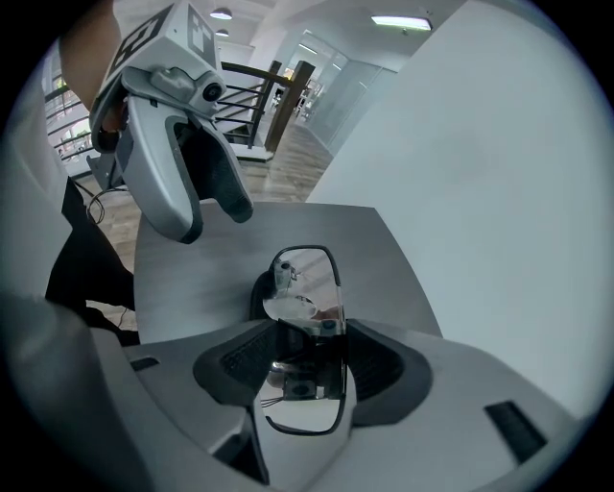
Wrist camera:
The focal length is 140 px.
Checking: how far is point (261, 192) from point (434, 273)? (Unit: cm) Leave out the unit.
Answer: 152.4
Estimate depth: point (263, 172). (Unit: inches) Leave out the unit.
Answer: 62.7
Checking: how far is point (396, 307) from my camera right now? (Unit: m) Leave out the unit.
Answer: 0.370
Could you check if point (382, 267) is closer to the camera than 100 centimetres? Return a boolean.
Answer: True
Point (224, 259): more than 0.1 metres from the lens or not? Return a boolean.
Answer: True
